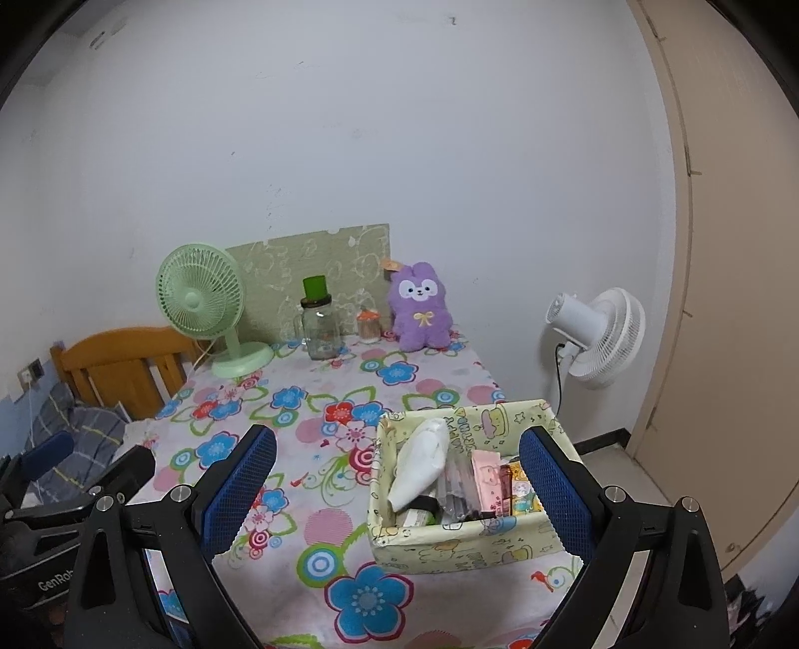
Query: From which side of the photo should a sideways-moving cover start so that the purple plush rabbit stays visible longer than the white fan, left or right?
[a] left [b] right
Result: b
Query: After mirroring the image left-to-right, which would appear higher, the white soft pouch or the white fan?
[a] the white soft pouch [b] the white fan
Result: b
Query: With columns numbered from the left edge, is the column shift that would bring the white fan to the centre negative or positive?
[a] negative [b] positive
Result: a
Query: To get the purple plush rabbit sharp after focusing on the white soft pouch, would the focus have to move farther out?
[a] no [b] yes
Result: b
